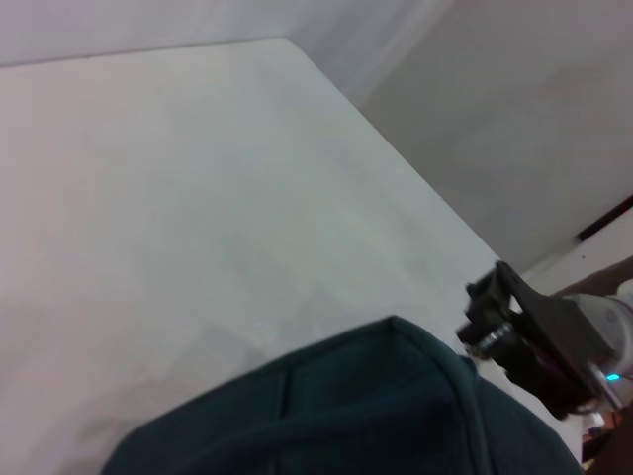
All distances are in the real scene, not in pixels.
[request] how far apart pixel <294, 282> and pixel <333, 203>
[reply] Straight line: 0.151 m.
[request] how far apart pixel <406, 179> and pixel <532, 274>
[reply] Straight line: 1.077 m.
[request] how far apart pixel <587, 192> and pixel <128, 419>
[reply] Straight line: 1.480 m.
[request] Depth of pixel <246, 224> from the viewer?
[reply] I'd estimate 0.512 m.
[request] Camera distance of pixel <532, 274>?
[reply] Around 1.724 m.
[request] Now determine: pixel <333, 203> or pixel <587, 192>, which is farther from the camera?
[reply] Pixel <587, 192> is the farther one.
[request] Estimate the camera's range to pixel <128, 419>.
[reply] Pixel <128, 419> sits about 0.335 m away.
